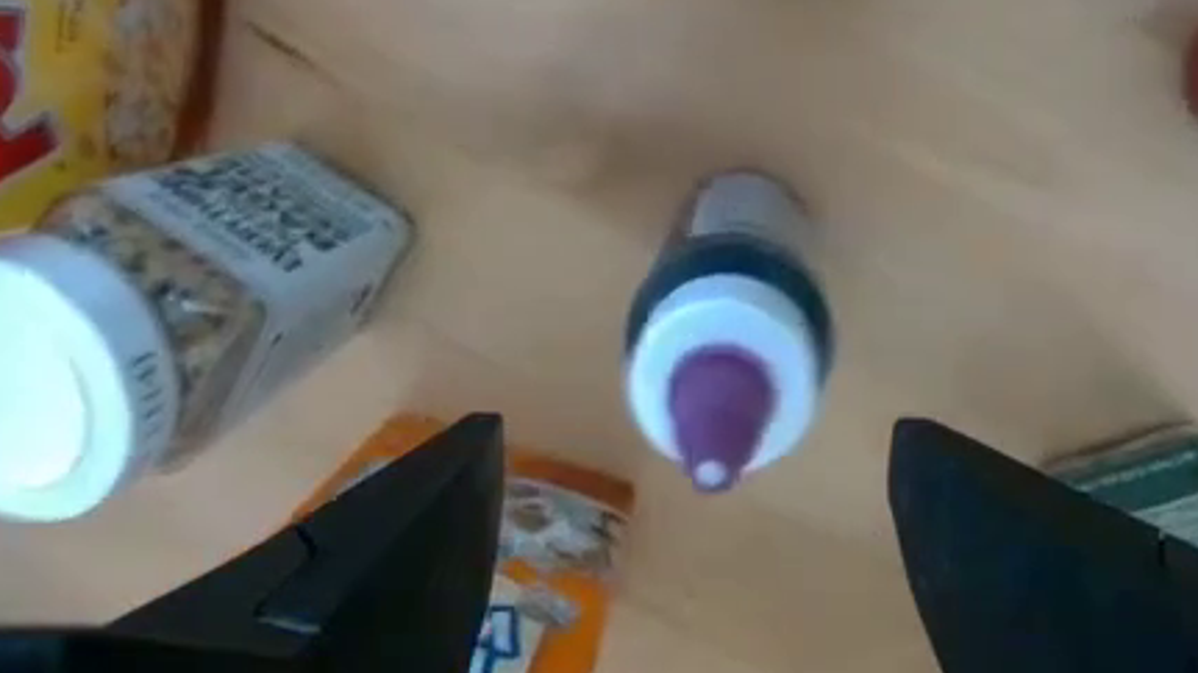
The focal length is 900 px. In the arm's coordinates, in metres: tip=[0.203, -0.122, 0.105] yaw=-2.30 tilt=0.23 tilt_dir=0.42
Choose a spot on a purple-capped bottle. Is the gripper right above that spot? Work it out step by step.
Purple-capped bottle: pixel (729, 318)
Where the gripper would land: (707, 410)
Error right in the image: about 0.002 m
Error up in the image: about 0.011 m
Image right, in the arm's axes = (cos(yaw), sin(yaw)) = (cos(-2.30), sin(-2.30)) = (-0.666, -0.746)
Image up, in the arm's axes = (-sin(yaw), cos(yaw)) = (0.746, -0.666)
Move = error right * image right + error up * image up = 0.002 * (-0.666, -0.746) + 0.011 * (0.746, -0.666) = (0.007, -0.009) m
Goal = tip + move = (0.203, -0.122) + (0.007, -0.009) = (0.210, -0.131) m
Length of the move = sqrt(0.007^2 + (-0.009)^2) = 0.011 m
Lined up (within 0.02 m)? 0.011 < 0.02, so yes
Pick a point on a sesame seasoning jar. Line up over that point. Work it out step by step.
Sesame seasoning jar: pixel (87, 343)
Where the gripper would land: (707, 410)
Error right in the image: about -0.092 m
Error up in the image: about 0.007 m
Image right, in the arm's axes = (cos(yaw), sin(yaw)) = (cos(-2.30), sin(-2.30)) = (-0.666, -0.746)
Image up, in the arm's axes = (-sin(yaw), cos(yaw)) = (0.746, -0.666)
Move = error right * image right + error up * image up = -0.092 * (-0.666, -0.746) + 0.007 * (0.746, -0.666) = (0.066, 0.064) m
Goal = tip + move = (0.203, -0.122) + (0.066, 0.064) = (0.269, -0.058) m
Length of the move = sqrt(0.066^2 + 0.064^2) = 0.092 m
Already lined up (within 0.02 m)? 0.092 >= 0.02, so no
